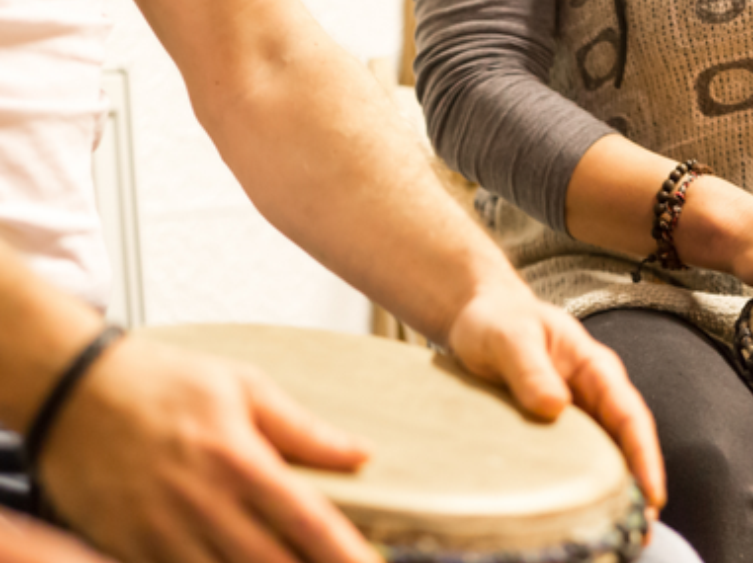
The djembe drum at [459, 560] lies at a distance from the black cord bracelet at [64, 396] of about 22.1cm.
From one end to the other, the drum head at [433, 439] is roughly 28.8cm.
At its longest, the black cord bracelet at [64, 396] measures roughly 8.0cm.
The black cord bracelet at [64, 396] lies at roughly 73.4cm from the camera.
